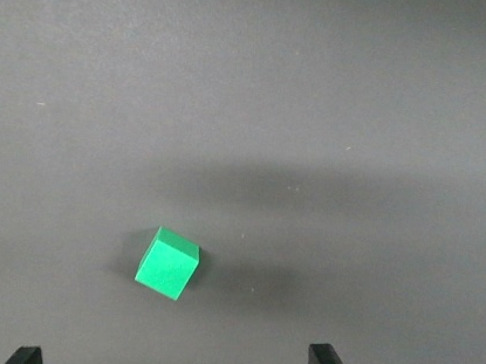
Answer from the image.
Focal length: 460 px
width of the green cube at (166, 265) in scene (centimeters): 4
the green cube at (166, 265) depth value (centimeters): 33
